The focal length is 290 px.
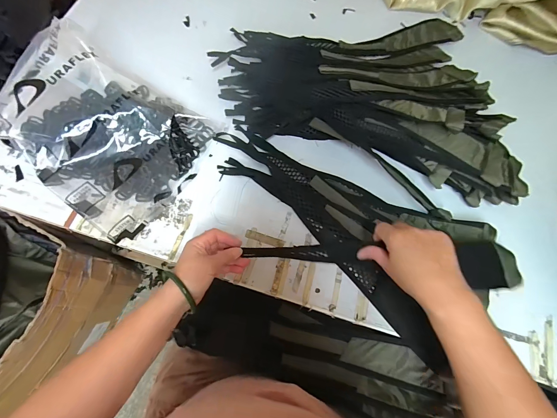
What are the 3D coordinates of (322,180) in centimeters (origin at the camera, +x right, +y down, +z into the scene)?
(7.9, -5.3, 52.0)

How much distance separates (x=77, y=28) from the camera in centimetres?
49.6

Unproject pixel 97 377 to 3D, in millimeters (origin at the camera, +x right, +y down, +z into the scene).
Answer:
(-202, 187, 321)

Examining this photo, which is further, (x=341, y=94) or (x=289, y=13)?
(x=289, y=13)

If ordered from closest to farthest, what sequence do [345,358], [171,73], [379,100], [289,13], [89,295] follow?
[345,358] < [379,100] < [171,73] < [289,13] < [89,295]

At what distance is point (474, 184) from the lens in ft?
1.790

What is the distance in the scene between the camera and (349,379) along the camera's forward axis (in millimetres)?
462

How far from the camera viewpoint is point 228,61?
0.620 meters

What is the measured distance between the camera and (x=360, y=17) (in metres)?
0.699

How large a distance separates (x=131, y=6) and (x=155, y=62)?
17.4cm

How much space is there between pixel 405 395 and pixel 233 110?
0.575m

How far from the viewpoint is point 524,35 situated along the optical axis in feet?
2.202

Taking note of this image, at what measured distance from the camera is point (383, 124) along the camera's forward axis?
1.757ft

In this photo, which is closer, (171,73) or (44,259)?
(171,73)

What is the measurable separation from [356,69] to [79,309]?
3.019 ft

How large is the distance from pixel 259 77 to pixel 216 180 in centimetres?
23.5

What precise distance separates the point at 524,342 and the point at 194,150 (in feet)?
2.097

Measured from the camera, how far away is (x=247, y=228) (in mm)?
511

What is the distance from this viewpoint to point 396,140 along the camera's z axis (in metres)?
0.536

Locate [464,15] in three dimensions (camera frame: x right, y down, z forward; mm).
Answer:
(446, -466, 699)

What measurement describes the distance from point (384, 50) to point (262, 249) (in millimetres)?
534

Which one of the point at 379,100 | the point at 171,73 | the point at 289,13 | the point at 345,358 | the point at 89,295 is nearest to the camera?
the point at 345,358
